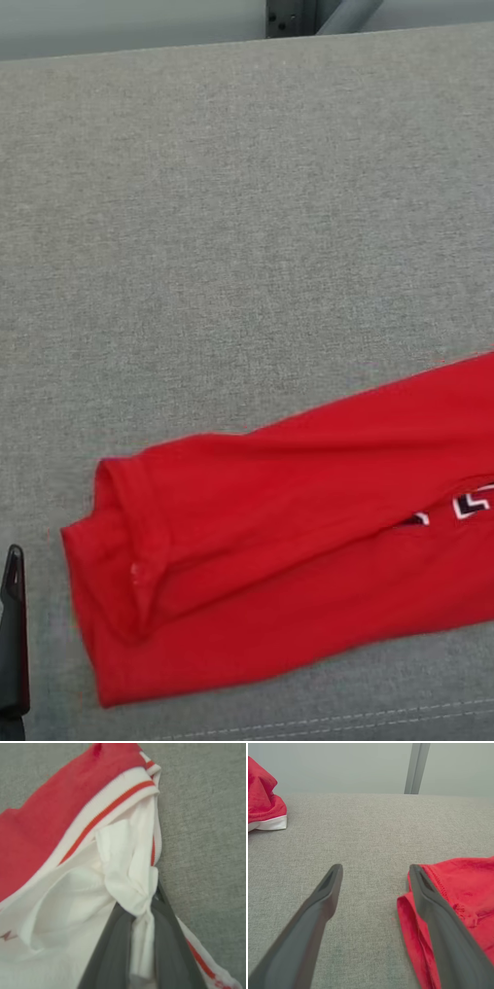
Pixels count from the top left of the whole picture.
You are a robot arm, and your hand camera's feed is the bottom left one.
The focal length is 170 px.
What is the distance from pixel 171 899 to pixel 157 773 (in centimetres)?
8.5

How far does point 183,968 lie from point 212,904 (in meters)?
0.047

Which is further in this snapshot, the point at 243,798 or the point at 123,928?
the point at 243,798

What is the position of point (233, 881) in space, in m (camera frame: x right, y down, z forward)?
(0.060, 0.008, 0.087)

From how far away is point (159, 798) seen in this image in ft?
0.358

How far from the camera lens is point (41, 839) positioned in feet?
0.409

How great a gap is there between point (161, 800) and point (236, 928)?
0.086 metres

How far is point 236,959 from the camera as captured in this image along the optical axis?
0.264 ft

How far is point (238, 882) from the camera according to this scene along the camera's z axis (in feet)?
0.282

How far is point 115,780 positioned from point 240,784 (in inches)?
3.05

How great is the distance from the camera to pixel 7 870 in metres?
0.127

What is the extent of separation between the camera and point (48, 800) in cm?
12.9

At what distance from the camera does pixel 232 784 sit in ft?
0.322

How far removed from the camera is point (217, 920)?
0.086 metres

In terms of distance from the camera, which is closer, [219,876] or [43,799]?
[219,876]

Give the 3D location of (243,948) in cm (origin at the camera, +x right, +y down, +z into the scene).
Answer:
(6.1, 4.2, 8.0)
